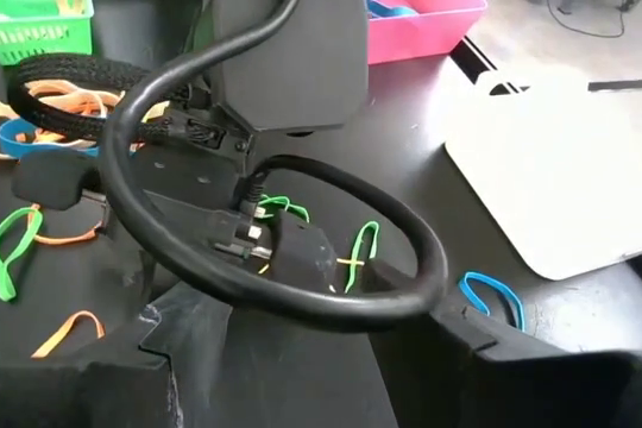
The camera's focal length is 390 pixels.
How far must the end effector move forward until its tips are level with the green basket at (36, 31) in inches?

I'd say 12.3 inches.

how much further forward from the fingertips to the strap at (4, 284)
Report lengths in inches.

About 5.2 inches, forward only.

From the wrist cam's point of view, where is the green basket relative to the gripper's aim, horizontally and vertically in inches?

Correction is 9.2 inches left and 3.5 inches up.

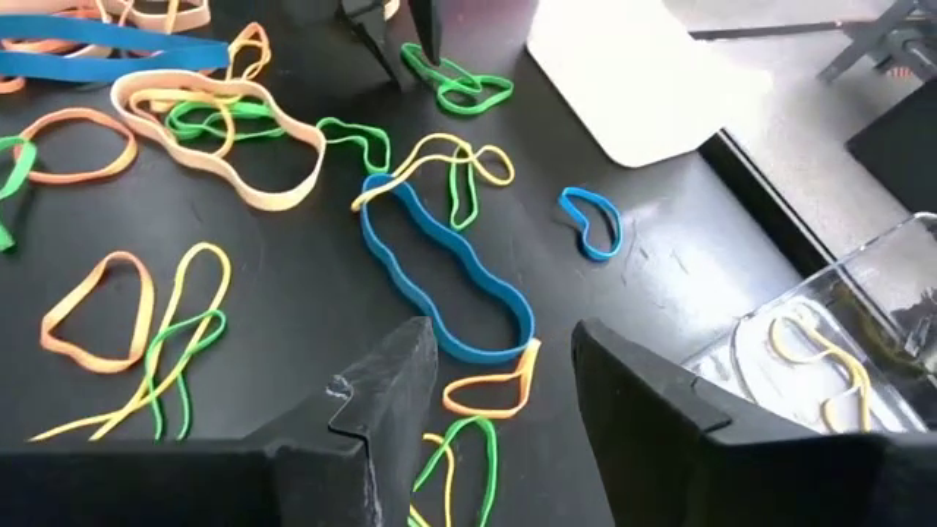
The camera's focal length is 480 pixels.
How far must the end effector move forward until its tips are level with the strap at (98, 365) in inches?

I'd say 4.0 inches.

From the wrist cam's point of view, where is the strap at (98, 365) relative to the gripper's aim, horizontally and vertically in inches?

Correction is 7.5 inches left and 2.9 inches down.

